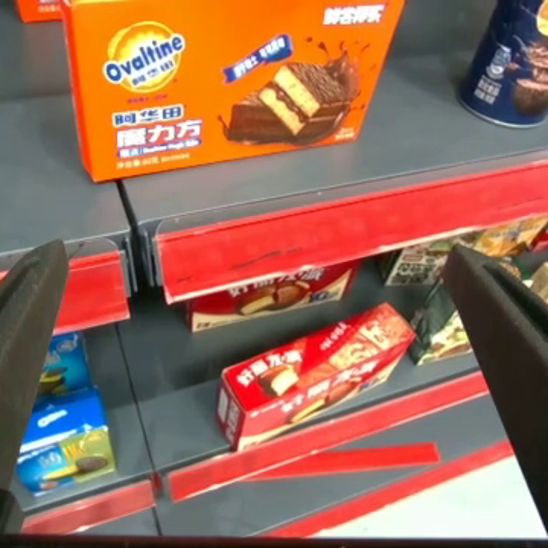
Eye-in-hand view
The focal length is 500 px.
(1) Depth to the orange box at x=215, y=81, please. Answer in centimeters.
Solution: 25 centimeters
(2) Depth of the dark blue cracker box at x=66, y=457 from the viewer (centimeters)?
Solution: 50 centimeters
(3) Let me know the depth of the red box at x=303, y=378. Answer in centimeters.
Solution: 54 centimeters
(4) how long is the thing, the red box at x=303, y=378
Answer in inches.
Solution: 10 inches
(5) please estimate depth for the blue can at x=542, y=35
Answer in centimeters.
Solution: 30 centimeters
